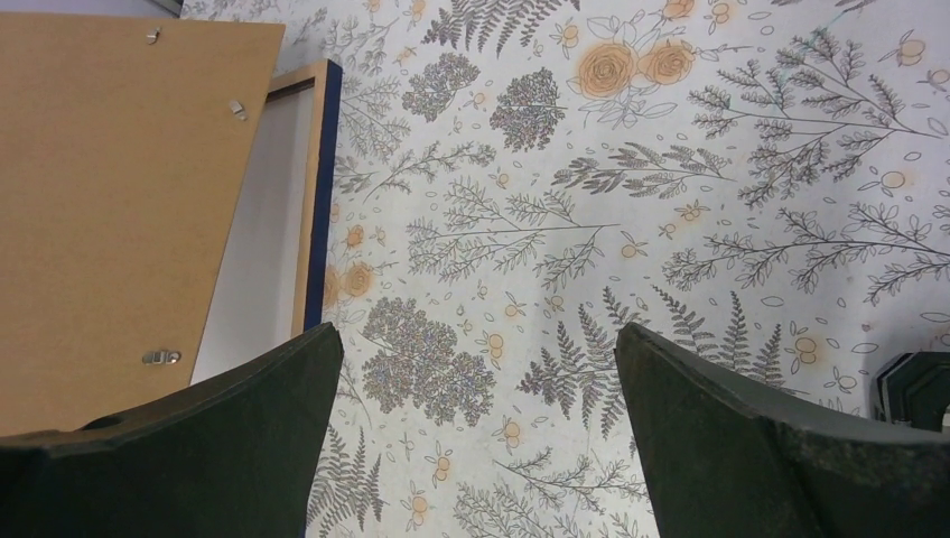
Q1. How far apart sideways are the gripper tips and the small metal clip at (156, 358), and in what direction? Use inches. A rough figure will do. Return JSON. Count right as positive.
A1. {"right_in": -8}

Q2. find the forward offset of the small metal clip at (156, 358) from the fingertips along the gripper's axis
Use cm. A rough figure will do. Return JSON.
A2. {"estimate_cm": 8}

